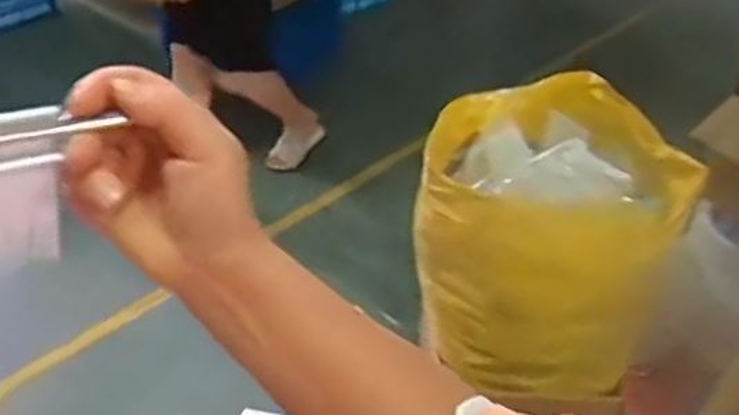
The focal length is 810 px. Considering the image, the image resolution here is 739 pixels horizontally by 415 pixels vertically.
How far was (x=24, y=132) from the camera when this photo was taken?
0.334 m

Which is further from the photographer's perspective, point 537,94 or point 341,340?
point 537,94

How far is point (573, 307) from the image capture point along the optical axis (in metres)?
1.060

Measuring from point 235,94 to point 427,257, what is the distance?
4.076ft

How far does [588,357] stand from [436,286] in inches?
8.92

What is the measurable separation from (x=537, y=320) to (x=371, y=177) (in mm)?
1163

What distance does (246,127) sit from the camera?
2323mm

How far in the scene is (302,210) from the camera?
7.077 feet

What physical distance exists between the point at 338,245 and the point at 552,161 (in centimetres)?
110.5

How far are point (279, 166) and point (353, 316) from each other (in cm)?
204.3

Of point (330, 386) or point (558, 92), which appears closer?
point (330, 386)

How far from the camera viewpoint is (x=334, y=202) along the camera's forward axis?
7.231ft

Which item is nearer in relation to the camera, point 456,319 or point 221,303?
point 221,303

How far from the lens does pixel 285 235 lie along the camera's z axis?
84.89 inches

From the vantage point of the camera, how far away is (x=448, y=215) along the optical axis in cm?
105.4

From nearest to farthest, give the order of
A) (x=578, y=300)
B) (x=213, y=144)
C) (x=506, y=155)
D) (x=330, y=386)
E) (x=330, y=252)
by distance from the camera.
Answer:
1. (x=213, y=144)
2. (x=330, y=386)
3. (x=578, y=300)
4. (x=506, y=155)
5. (x=330, y=252)

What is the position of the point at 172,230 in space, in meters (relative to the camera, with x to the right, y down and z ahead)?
(-0.090, 0.010, 0.369)

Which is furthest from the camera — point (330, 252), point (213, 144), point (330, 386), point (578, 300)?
point (330, 252)

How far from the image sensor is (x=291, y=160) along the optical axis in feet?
8.098

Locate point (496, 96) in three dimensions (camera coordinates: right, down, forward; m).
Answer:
(0.198, -0.172, 1.266)

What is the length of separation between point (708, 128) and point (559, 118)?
57.3cm

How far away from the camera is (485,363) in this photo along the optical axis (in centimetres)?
113.8

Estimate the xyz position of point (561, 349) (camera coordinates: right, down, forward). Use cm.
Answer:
(25.7, 19.0, 110.0)
